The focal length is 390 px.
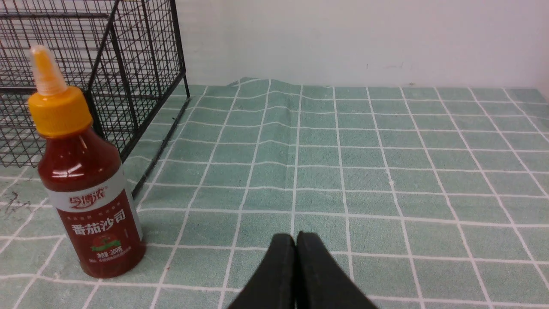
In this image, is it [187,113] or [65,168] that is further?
[187,113]

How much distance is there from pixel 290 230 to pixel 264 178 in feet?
0.26

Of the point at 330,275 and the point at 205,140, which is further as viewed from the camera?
the point at 205,140

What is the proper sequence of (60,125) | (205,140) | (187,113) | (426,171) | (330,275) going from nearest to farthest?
1. (330,275)
2. (60,125)
3. (426,171)
4. (205,140)
5. (187,113)

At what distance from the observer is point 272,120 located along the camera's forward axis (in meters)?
0.50

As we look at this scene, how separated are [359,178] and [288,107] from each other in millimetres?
168

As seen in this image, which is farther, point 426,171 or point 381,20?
point 381,20

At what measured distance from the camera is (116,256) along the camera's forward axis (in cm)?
29.9

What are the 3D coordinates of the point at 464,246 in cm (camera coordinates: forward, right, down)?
(33.8, 15.7, 7.4)

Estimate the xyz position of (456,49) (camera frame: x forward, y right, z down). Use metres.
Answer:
(0.555, 0.247, -0.159)

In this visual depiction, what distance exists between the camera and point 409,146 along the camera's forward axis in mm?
464

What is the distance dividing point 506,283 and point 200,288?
240 millimetres

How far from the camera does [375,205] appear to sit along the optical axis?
0.38m

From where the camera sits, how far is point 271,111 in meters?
0.52

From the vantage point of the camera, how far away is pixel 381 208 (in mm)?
376

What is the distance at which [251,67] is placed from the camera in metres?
0.59

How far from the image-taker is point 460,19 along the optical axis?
53.0 centimetres

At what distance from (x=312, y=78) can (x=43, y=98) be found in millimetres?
413

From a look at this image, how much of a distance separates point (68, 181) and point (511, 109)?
0.54 m

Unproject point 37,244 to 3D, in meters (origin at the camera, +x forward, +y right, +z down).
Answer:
(0.335, -0.210, 0.071)

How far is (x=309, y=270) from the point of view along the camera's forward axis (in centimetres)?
9.1

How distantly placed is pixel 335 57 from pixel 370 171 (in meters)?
0.22

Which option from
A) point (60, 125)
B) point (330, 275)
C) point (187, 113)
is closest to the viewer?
point (330, 275)
